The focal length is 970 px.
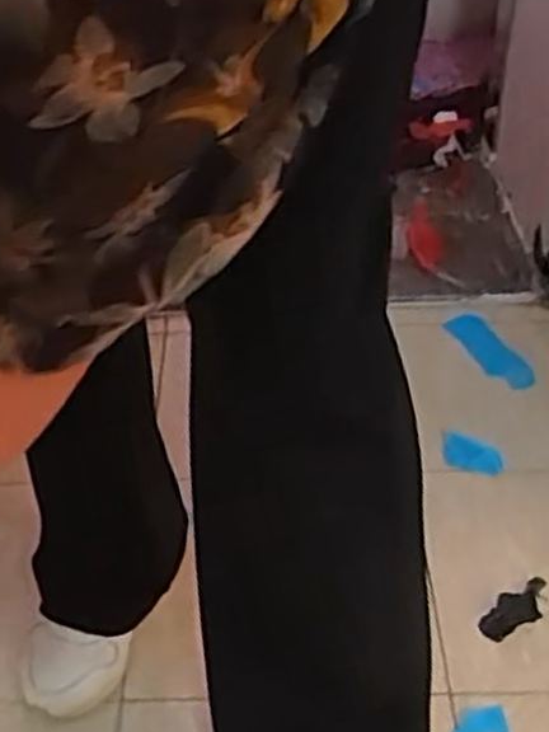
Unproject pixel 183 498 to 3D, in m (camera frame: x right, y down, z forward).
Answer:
(-0.093, 0.136, 0.975)

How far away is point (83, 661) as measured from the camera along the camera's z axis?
849mm

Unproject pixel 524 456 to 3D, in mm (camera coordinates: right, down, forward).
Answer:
(290, 107, 1131)

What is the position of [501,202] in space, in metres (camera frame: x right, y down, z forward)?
(0.363, -0.258, 1.599)

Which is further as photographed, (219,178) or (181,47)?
(219,178)

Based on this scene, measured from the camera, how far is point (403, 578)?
0.63m

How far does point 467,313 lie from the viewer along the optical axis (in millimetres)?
1377

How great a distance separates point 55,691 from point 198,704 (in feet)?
0.42

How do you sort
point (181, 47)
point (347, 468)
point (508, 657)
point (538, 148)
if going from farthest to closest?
point (538, 148) > point (508, 657) > point (347, 468) > point (181, 47)

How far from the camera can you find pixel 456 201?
1630mm

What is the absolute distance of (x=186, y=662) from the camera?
885mm

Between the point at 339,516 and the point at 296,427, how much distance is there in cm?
6.0

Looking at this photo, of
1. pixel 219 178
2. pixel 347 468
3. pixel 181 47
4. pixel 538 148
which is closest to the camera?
pixel 181 47

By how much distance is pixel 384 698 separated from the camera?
620 millimetres

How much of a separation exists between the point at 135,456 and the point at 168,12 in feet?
2.64

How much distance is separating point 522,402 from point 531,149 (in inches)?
17.55

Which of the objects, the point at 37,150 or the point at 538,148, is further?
the point at 538,148

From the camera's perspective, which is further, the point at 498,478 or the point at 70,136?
the point at 498,478

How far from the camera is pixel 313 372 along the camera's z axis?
0.57 metres

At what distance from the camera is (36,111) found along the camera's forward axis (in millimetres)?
220

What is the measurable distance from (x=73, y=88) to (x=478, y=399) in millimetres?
1052

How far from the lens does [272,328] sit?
0.58m

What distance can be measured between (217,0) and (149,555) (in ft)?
2.63
